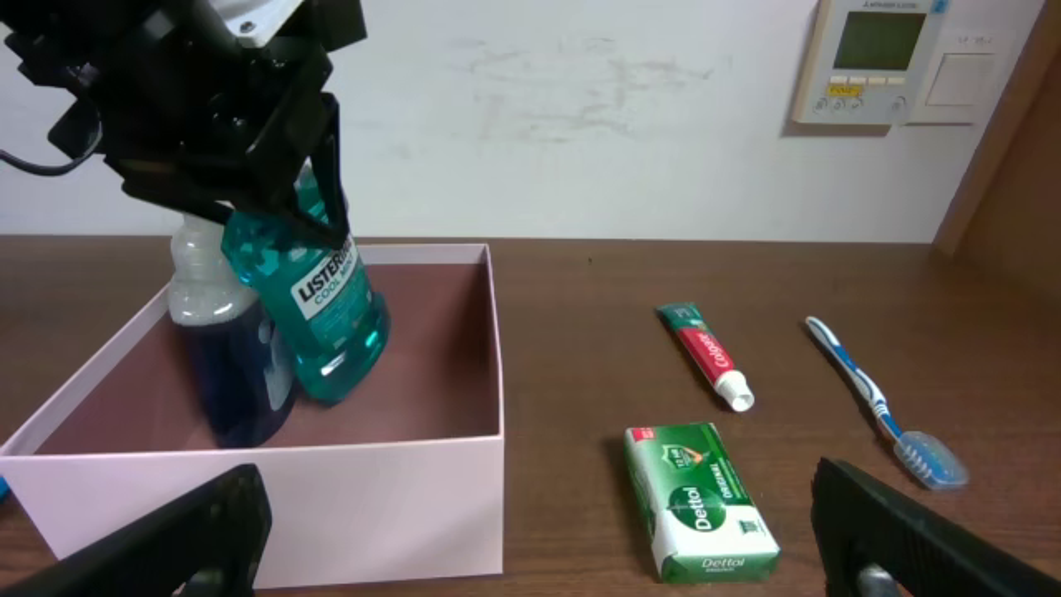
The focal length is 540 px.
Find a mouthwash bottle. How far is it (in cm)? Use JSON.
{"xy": [307, 279], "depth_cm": 27.8}
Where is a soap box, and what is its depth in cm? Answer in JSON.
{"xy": [713, 539], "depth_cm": 25.2}
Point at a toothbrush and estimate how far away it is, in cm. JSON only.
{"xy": [930, 461], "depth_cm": 32.2}
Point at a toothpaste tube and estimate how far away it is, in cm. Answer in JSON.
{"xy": [683, 317], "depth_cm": 45.9}
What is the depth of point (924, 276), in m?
0.585
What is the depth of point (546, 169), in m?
0.596
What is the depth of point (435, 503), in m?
0.225
